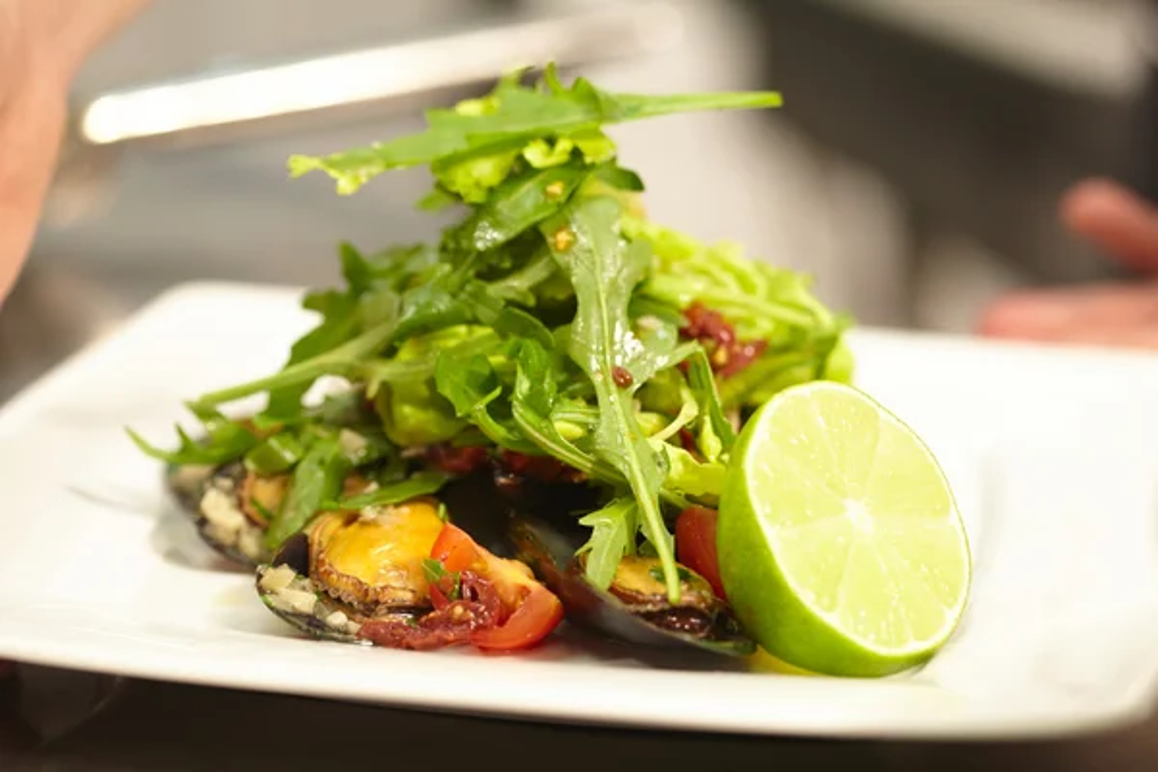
<question>Check whether the width of the cherry tomato slice at (510, 589) is under 30mm. Yes or no?</question>
<answer>yes</answer>
<question>How far should the jaws open to grab the lime half? (Unit: millimetres) A rough figure will do. Reply in plain English.</question>
<answer>Probably around 51mm.</answer>
<question>Taking depth into account, what's the distance between the lime half at (840, 535) and the arugula leaf at (508, 132)? (Unit: millimetres) A rough figure will do. Reply in plain English.</question>
<answer>It's about 104mm.</answer>
<question>Grasp planning: width of the salad at (512, 396)? (Unit: millimetres) A rough figure will do. Reply in plain English.</question>
<answer>Probably around 138mm.</answer>
